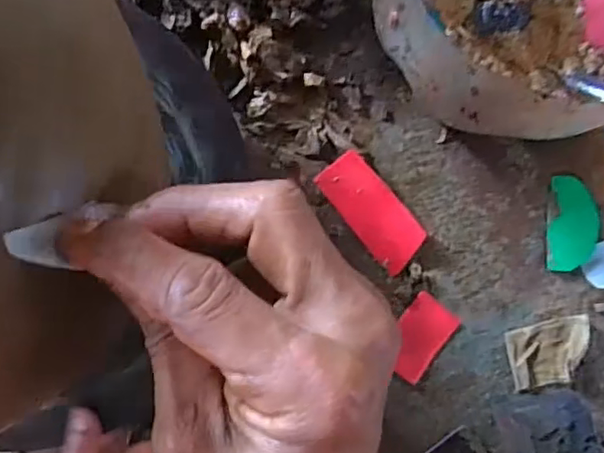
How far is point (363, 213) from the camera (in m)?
0.53
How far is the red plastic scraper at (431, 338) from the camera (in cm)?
53.7
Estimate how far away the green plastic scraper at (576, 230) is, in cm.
53.9
